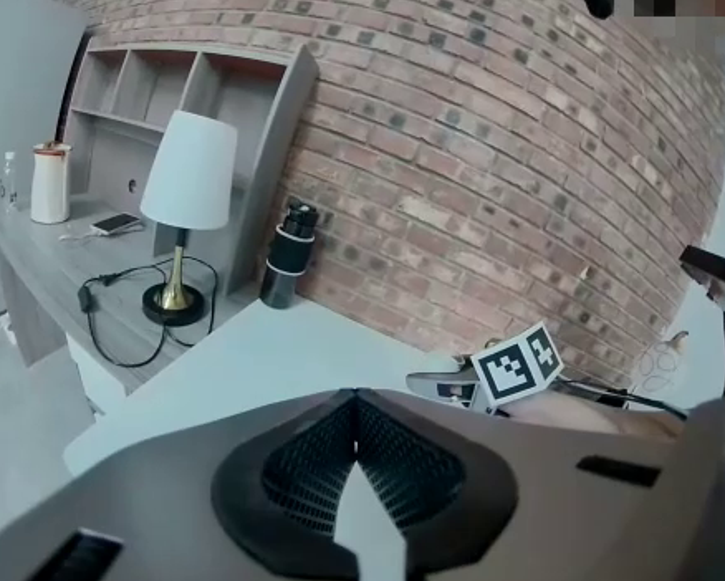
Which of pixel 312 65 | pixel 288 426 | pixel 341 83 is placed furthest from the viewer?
pixel 341 83

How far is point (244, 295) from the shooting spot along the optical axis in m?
0.608

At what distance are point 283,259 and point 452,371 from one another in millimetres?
398

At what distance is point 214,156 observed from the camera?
32.3 cm

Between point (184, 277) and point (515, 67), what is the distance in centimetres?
97.4

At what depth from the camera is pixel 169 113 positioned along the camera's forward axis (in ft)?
1.722

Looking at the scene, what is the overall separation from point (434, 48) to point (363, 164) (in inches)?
13.44

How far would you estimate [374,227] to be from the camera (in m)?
0.603

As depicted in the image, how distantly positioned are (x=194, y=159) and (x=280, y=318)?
0.377 m

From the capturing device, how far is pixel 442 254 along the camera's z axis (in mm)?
602

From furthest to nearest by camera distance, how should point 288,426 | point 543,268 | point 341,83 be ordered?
1. point 543,268
2. point 341,83
3. point 288,426

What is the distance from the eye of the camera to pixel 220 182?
35.5 centimetres

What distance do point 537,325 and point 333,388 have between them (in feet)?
1.149

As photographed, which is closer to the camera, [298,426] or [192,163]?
[298,426]

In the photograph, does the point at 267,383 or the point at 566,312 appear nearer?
the point at 267,383

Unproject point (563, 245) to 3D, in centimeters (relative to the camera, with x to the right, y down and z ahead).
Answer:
(52.4, -10.7, 54.9)

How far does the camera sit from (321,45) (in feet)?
1.487

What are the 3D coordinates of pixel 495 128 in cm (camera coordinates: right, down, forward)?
(31.7, -37.3, 48.0)

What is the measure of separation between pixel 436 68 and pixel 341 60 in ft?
0.752

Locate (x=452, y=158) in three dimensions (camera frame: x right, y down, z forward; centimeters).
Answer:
(21.3, -30.5, 52.0)

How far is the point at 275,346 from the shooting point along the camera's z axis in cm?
48.2

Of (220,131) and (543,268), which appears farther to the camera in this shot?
(543,268)

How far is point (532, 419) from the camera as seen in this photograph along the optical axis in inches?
10.23
